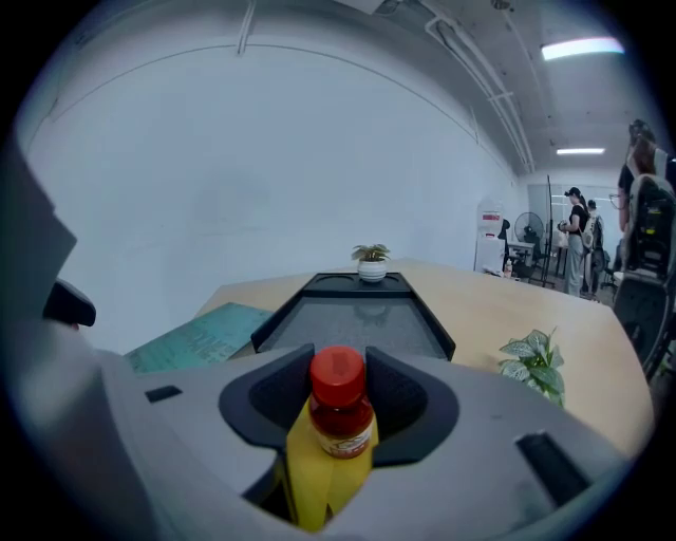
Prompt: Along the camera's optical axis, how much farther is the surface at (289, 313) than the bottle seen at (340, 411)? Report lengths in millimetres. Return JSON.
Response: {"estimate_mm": 150}

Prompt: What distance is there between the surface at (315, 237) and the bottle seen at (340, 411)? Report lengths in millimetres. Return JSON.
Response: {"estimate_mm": 730}

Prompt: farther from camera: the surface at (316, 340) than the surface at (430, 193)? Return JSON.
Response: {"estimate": false}

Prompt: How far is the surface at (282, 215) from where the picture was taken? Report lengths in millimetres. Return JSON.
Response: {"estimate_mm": 682}

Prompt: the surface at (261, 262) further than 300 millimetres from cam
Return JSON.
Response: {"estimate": true}

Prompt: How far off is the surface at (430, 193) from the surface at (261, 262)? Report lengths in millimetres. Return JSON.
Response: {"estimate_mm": 1268}

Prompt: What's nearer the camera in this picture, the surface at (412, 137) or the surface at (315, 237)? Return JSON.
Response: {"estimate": "surface at (315, 237)"}

